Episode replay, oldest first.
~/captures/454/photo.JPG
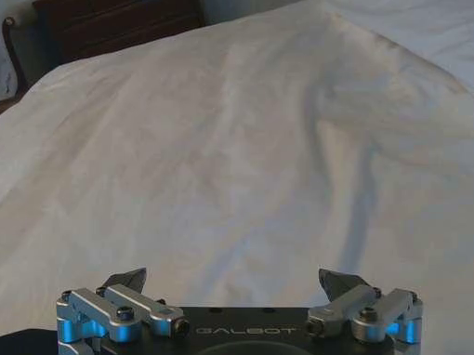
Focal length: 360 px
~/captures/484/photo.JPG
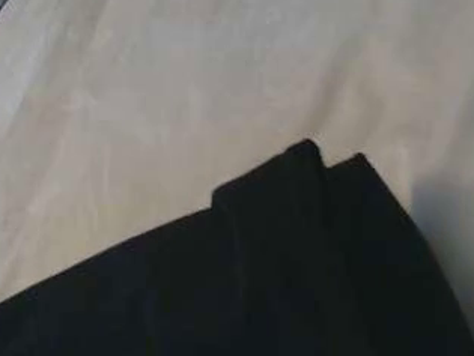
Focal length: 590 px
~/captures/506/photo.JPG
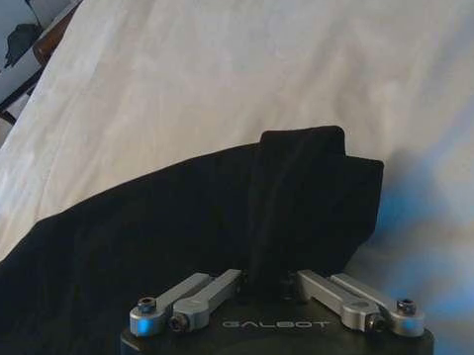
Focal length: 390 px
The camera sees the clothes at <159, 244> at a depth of 26 cm.
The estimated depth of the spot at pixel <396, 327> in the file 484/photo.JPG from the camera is 19 cm.
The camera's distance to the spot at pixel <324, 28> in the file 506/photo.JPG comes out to 31 cm.
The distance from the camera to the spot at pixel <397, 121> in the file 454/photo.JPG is 49 cm.
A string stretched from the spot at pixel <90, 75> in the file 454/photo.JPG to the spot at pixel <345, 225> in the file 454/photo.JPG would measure 103 cm.
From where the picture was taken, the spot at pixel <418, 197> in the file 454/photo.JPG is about 37 cm away.
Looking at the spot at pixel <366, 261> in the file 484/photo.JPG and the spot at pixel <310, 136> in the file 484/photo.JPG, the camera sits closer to the spot at pixel <366, 261> in the file 484/photo.JPG.
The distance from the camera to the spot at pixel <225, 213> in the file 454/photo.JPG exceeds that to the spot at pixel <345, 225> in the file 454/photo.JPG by 6 cm.
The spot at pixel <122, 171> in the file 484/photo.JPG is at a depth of 42 cm.
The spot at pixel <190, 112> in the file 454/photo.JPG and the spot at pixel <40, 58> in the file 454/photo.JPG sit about 270 cm from each other.
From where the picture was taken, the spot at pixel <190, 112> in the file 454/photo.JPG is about 67 cm away.
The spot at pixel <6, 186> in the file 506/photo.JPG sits 59 cm from the camera.
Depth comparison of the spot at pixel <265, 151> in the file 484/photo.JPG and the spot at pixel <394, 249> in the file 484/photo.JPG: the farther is the spot at pixel <265, 151> in the file 484/photo.JPG.
